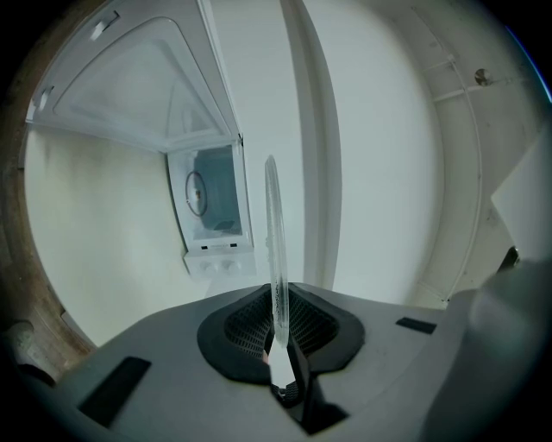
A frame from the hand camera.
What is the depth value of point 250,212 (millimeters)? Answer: 404 mm.
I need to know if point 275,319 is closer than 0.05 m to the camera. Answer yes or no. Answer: No.
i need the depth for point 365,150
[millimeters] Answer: 603 mm.
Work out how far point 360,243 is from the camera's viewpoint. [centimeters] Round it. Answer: 74 cm.
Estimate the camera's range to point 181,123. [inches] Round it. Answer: 7 in.
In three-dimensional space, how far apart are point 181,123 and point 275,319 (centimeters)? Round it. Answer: 35 cm.
